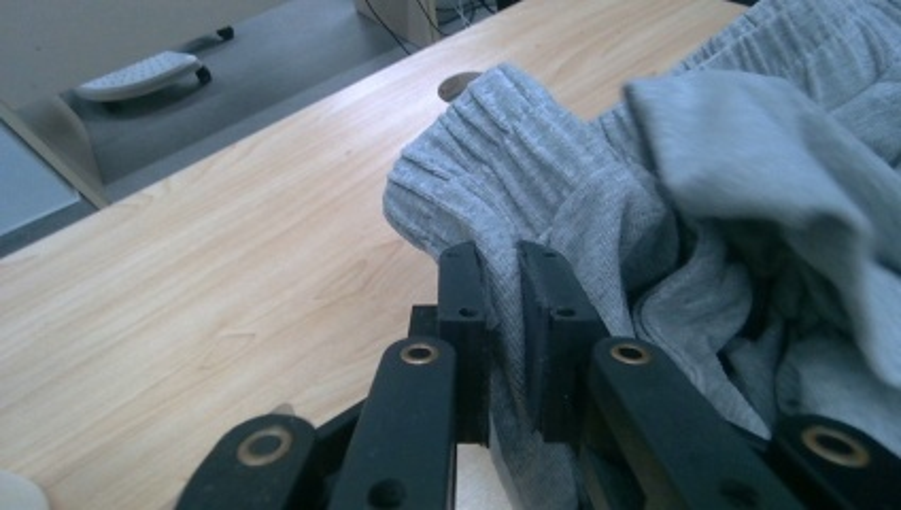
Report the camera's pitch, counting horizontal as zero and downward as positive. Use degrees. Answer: 50
